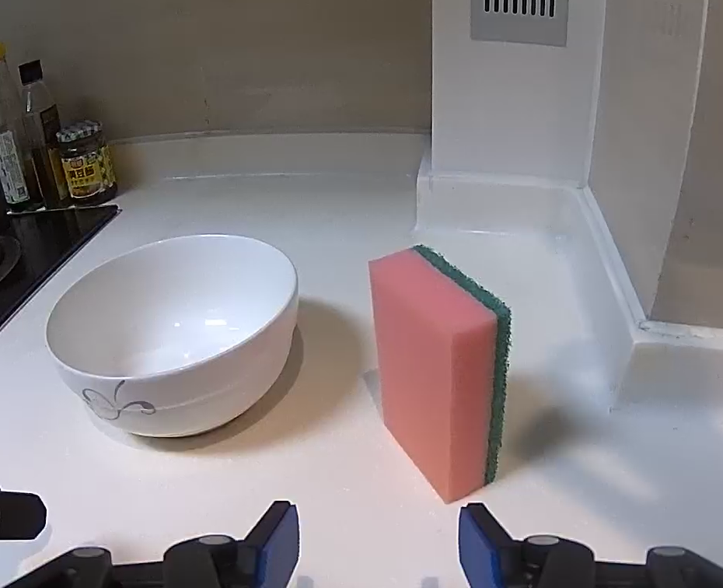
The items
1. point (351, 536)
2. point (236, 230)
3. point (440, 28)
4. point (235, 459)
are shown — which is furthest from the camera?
point (236, 230)

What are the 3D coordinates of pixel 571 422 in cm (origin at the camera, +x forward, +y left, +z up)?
(32.5, -12.6, -7.5)

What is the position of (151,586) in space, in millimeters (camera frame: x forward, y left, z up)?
(80, 34, -46)

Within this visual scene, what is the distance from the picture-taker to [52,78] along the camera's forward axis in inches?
26.48

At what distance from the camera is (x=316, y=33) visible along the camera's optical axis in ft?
2.006

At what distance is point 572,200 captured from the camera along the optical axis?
49.4 cm

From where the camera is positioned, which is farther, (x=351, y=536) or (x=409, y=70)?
(x=409, y=70)

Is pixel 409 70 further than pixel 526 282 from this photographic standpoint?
Yes

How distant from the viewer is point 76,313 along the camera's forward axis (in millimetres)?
346

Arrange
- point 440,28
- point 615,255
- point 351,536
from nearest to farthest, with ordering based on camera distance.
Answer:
1. point 351,536
2. point 615,255
3. point 440,28

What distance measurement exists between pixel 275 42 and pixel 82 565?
644 millimetres

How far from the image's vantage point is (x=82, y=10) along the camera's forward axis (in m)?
0.619

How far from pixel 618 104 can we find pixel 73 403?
0.452 m

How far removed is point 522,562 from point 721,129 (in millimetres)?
255

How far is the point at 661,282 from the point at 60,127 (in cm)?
70.5

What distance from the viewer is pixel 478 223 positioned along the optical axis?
21.14 inches

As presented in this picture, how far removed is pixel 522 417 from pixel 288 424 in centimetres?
14.0

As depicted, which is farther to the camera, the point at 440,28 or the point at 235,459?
the point at 440,28

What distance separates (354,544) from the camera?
0.263 meters

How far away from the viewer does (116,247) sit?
0.567 meters

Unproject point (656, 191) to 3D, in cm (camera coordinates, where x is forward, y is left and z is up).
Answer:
(30.6, -17.1, 6.5)

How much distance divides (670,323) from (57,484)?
1.241 feet

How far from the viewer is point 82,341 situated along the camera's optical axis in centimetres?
34.6
